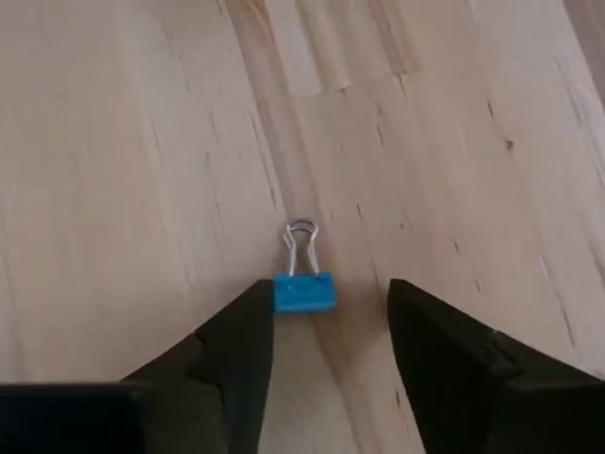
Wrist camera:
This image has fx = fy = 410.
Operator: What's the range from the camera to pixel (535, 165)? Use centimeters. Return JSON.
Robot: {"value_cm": 10.5}
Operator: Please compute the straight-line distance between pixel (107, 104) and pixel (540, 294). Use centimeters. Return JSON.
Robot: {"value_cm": 12.1}
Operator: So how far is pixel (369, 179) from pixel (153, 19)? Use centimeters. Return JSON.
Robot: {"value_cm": 7.1}
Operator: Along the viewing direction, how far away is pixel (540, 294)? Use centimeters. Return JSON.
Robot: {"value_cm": 10.2}
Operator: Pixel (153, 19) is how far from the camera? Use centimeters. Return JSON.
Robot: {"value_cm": 10.7}
